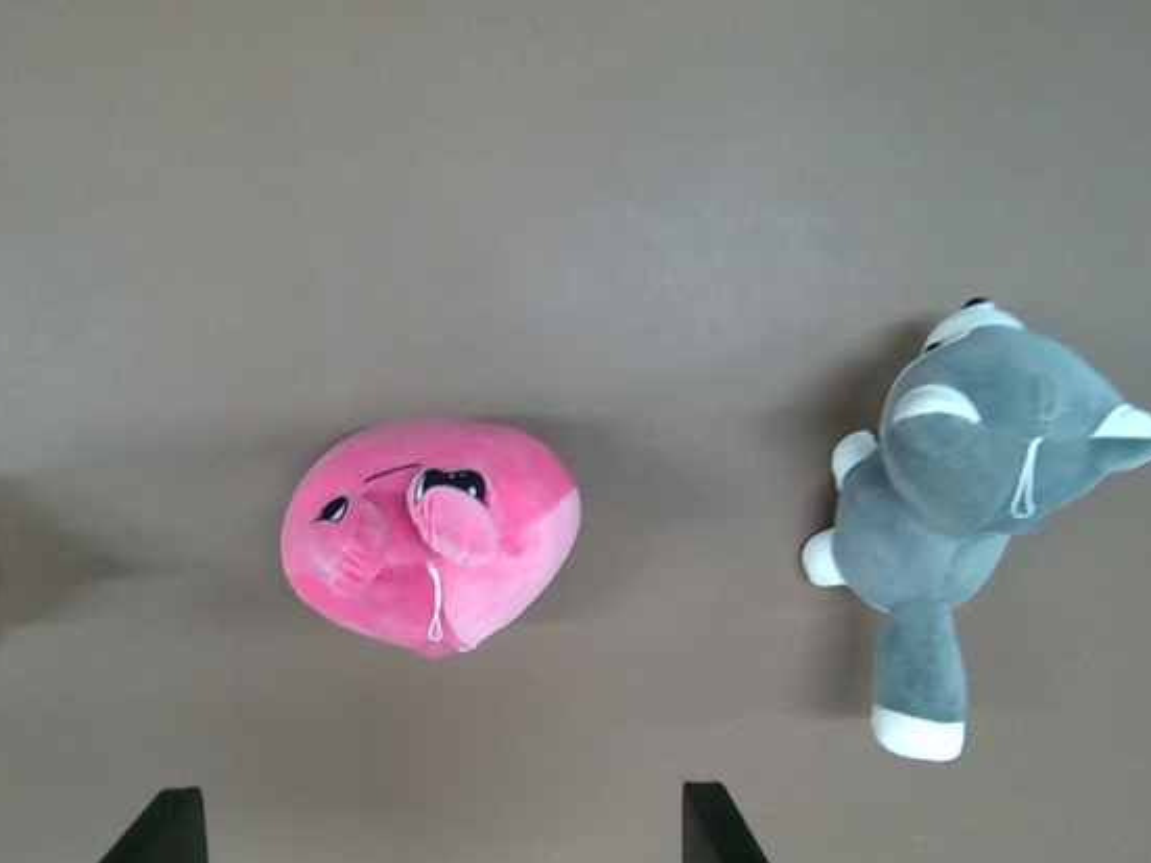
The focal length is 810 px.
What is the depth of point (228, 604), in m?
0.618
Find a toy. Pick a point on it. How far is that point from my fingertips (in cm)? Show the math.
Where the fingertips would meet: at (444, 799), depth ≈ 16.4 cm
Toy: at (431, 527), depth ≈ 41.1 cm
Ahead = object depth - fingertip depth = 41.1 - 16.4 = 24.7 cm
Right of the fingertips ≈ -2.3 cm
Down from the fingertips ≈ -4.8 cm
Distance = √(ahead² + right² + down²) = √(24.7² + (-2.3)² + (-4.8)²) = 25.3 cm
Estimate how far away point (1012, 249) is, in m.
0.532
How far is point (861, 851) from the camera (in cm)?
62.5
